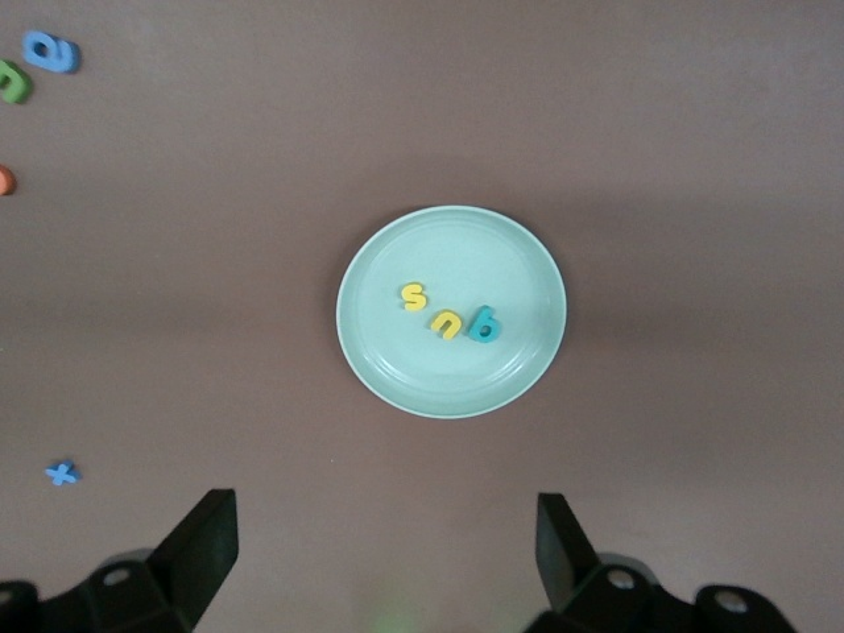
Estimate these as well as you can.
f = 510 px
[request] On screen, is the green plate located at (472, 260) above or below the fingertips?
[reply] Above.
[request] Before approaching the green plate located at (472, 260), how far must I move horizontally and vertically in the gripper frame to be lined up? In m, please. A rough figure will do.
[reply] Right: 0.05 m, up: 0.08 m.
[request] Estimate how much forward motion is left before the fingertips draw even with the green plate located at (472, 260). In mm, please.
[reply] Around 290 mm.
